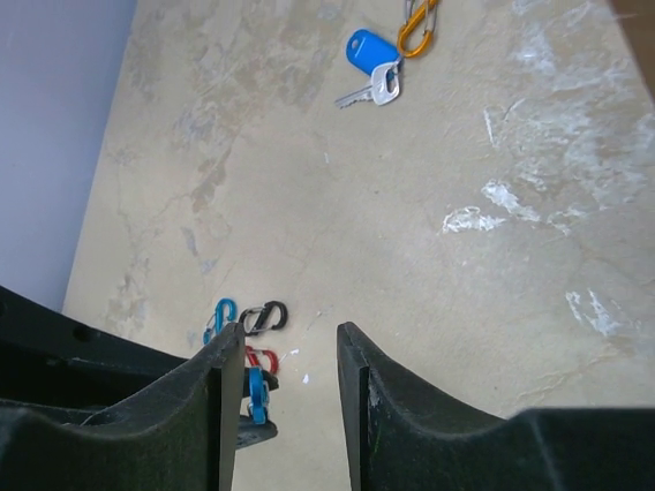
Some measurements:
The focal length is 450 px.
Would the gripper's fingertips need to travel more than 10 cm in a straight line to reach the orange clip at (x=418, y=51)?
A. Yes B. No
A
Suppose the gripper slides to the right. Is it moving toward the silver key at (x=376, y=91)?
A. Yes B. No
A
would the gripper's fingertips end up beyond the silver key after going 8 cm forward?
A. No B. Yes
A
